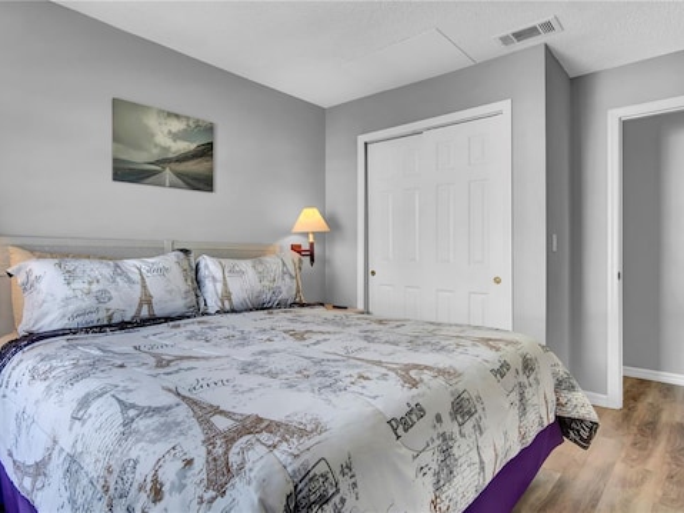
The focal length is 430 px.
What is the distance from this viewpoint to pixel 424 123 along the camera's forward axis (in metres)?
3.47

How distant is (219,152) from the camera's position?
3128 mm

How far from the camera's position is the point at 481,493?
1376 millimetres

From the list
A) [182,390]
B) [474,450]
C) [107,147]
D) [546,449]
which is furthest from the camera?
[107,147]

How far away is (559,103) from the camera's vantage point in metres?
3.17

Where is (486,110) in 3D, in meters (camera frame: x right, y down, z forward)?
(1.01, -1.03, 3.14)

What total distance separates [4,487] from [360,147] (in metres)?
3.27

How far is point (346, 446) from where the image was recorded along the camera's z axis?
2.82 feet

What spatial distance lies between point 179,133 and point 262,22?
0.89 meters

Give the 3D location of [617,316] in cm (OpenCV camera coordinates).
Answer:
(198, 43, 325)

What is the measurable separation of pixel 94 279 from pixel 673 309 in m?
4.51

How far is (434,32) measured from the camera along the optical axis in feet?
8.89

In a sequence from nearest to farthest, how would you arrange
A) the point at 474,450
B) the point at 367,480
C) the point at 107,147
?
the point at 367,480
the point at 474,450
the point at 107,147

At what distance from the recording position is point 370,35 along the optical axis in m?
2.74

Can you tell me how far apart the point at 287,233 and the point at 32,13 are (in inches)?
84.9

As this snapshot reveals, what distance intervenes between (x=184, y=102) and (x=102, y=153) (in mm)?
710

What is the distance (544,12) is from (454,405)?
235 centimetres

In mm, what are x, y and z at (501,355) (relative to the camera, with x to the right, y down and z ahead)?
(574, 356, 1605)

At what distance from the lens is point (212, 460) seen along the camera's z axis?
0.76 meters

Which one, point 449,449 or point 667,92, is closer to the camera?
point 449,449

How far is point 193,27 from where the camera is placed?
2.57m

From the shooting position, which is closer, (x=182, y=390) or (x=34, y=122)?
(x=182, y=390)
